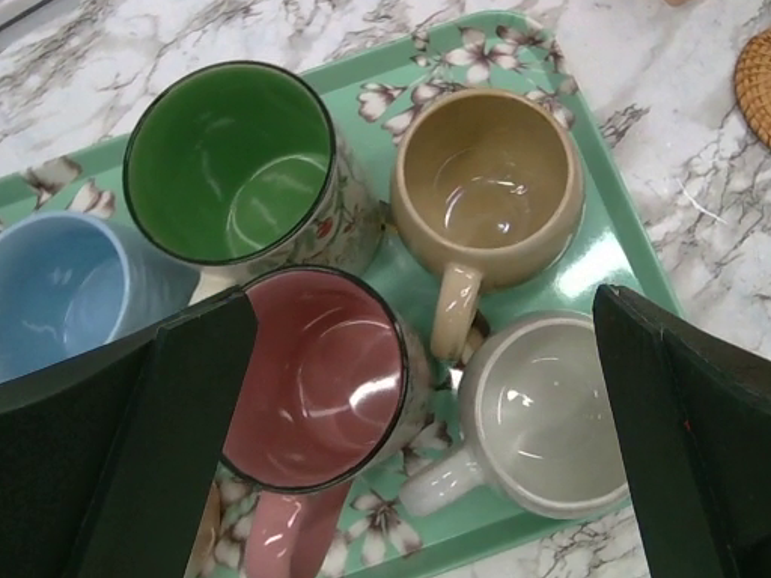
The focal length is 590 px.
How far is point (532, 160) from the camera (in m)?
0.323
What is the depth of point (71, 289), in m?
0.352
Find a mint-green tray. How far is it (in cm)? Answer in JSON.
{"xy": [374, 91], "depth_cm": 39.7}
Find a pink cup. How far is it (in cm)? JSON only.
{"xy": [336, 384], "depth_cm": 33.3}
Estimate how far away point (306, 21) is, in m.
0.423
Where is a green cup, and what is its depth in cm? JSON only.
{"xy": [246, 184], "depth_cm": 36.1}
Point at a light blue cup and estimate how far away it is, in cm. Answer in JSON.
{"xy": [65, 282], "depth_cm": 34.5}
